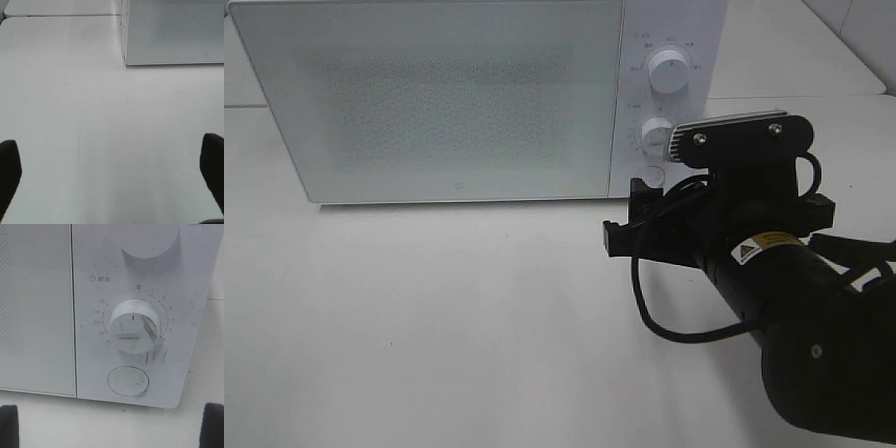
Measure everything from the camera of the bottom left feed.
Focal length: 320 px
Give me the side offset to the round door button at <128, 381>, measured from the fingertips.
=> 1.9 cm right
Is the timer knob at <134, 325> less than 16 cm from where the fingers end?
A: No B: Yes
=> B
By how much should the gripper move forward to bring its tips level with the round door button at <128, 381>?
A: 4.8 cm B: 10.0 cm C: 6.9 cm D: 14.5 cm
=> D
